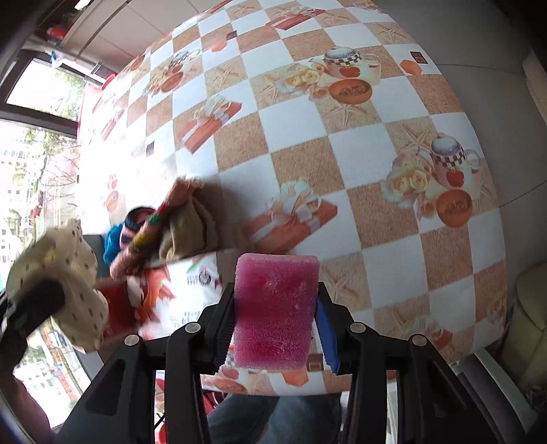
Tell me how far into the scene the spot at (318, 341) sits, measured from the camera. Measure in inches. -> 8.0
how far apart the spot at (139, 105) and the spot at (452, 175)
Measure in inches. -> 20.0
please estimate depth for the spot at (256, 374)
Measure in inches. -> 8.7
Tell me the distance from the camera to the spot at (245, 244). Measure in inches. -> 9.0
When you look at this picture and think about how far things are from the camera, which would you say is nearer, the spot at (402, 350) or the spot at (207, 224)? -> spot at (402, 350)
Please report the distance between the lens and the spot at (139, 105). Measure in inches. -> 11.4
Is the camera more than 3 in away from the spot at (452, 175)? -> Yep.
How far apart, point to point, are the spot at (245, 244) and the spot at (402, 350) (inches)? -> 7.5
